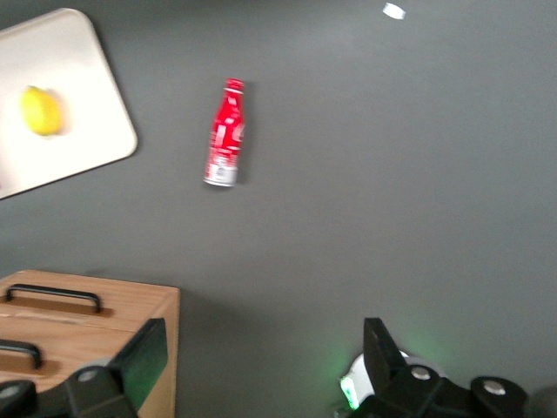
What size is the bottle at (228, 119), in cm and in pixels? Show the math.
Physical size ≈ 18.6 cm
Endpoints: (218, 184), (236, 79)
Size in pixels = sqrt((236 - 218)^2 + (184 - 79)^2) = 107 px
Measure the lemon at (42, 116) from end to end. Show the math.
Physical size ≈ 8.2 cm
Endpoints: (36, 87), (46, 135)
Size in pixels = sqrt((46 - 36)^2 + (135 - 87)^2) = 49 px
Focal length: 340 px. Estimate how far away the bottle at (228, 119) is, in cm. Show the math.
Distance from the camera = focal length * physical size / size in pixels = 340 * 18.6 / 107 = 59.1 cm
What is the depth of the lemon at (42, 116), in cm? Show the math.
Distance from the camera = focal length * physical size / size in pixels = 340 * 8.2 / 49 = 56.9 cm
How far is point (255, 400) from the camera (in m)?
0.745
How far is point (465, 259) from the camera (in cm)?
67.6
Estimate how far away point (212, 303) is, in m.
0.700
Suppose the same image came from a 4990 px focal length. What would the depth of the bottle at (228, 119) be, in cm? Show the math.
Distance from the camera = focal length * physical size / size in pixels = 4990 * 18.6 / 107 = 867.4 cm
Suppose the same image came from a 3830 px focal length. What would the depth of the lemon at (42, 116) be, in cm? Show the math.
Distance from the camera = focal length * physical size / size in pixels = 3830 * 8.2 / 49 = 640.9 cm
